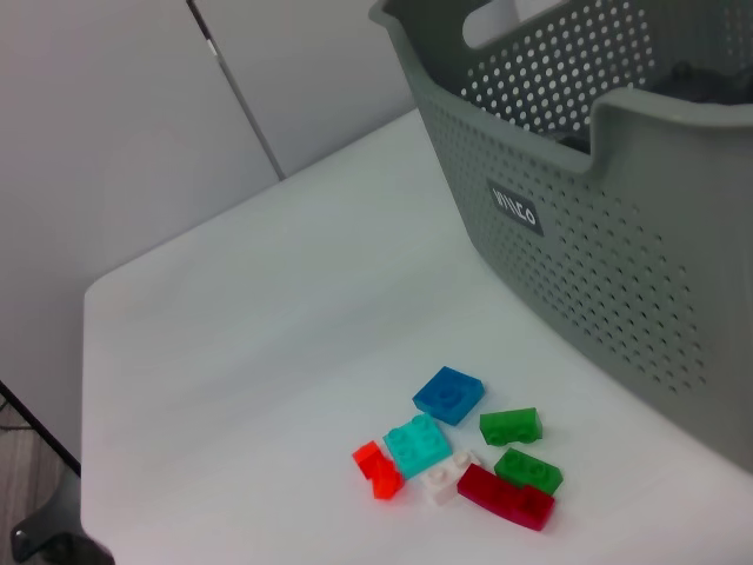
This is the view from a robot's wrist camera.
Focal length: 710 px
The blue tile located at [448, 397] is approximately 35 millimetres in width.
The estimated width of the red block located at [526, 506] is 17 millimetres.
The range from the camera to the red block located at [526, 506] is 356 millimetres.
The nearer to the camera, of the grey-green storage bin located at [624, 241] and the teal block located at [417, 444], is the grey-green storage bin.
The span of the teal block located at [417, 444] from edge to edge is 31 millimetres.
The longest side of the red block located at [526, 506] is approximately 49 millimetres.
